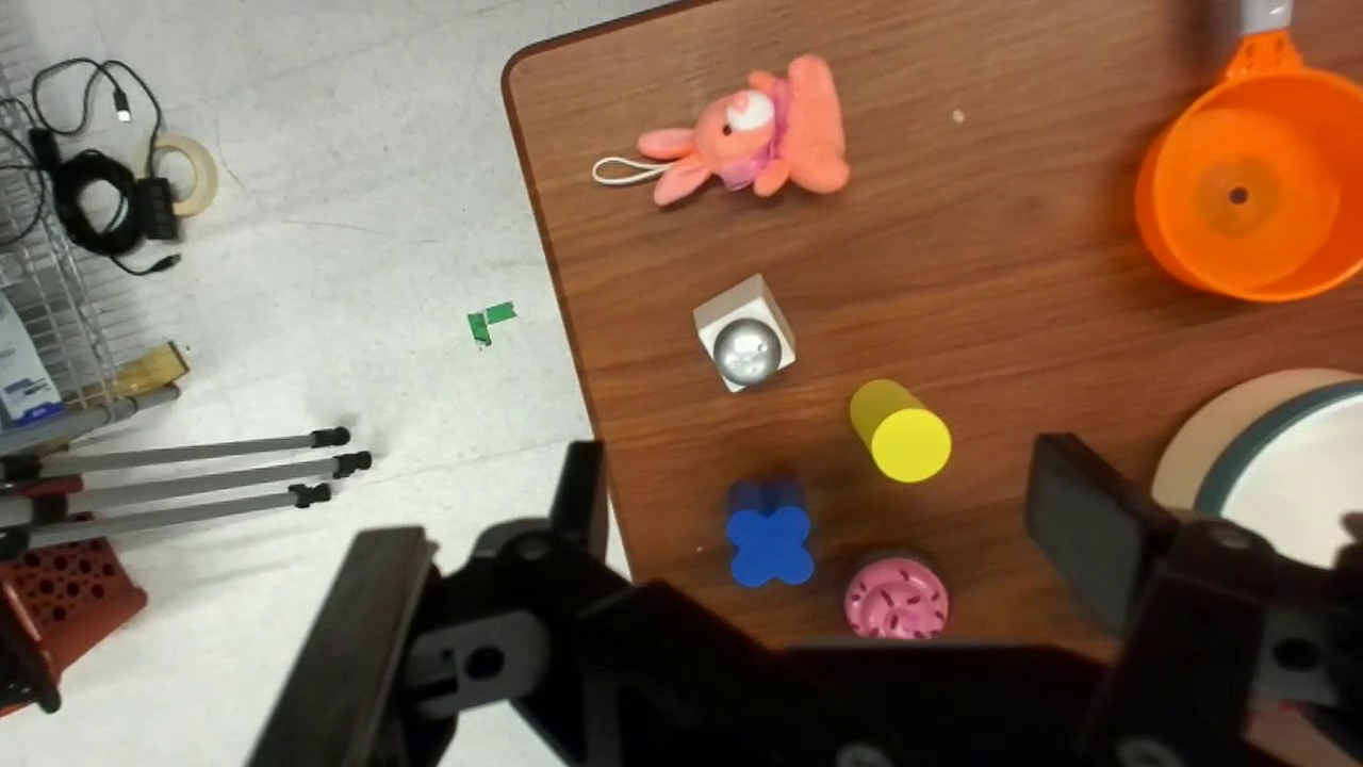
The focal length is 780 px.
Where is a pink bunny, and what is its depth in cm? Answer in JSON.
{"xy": [764, 142], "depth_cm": 31.8}
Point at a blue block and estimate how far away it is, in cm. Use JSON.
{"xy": [769, 518], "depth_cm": 34.2}
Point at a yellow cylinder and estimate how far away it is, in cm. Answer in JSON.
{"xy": [906, 435], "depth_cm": 30.3}
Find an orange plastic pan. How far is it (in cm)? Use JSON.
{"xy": [1251, 172], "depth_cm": 32.6}
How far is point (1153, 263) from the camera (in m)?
0.343
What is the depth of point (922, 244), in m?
0.350
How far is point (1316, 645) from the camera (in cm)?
11.2
